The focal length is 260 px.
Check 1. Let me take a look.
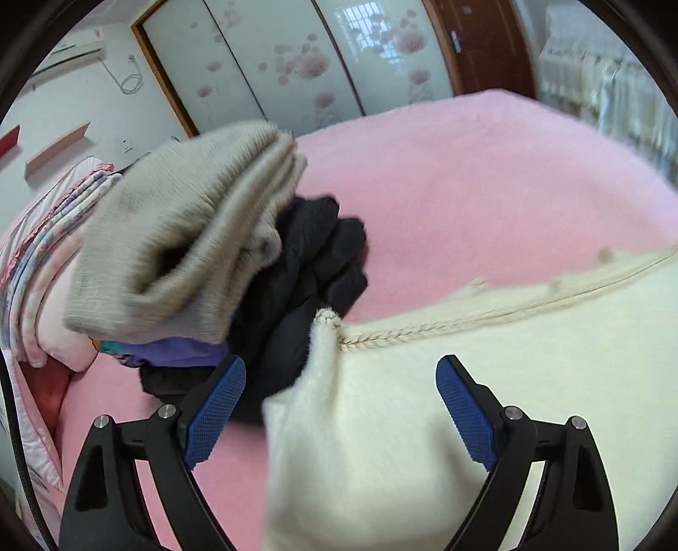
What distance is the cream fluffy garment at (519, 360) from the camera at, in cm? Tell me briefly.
About 16 cm from the camera.
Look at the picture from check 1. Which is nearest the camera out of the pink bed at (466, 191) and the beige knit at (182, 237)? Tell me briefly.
The beige knit is in front.
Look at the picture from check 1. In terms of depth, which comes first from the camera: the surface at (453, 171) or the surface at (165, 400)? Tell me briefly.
It looks like the surface at (165, 400) is nearer.
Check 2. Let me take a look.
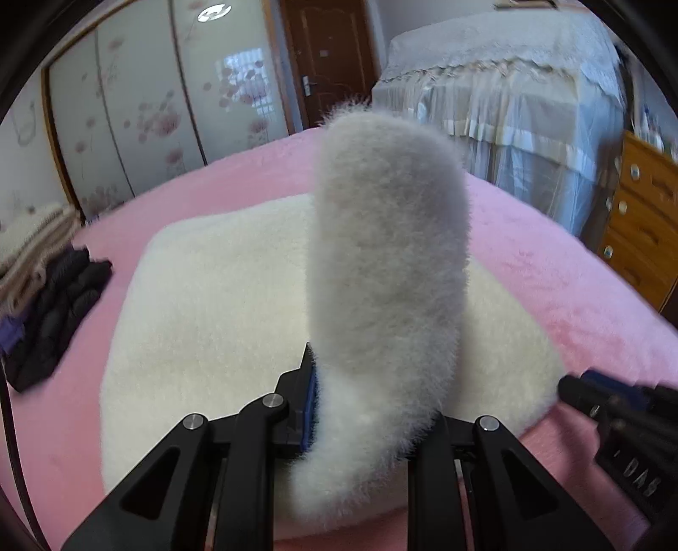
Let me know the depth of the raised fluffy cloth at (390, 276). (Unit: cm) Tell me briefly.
7 cm, roughly.
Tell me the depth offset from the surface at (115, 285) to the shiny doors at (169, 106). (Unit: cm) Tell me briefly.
Roughly 93 cm.
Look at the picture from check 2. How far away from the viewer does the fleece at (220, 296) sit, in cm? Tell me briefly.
About 15 cm from the camera.
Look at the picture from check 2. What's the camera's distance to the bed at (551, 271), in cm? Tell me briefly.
21 cm, roughly.
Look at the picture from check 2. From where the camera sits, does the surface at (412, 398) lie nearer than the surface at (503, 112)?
Yes.
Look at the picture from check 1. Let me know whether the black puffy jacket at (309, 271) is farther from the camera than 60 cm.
No.
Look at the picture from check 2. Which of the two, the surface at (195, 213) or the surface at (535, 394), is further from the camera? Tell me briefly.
The more distant is the surface at (195, 213).
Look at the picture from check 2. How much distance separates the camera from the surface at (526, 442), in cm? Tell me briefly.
10 cm.
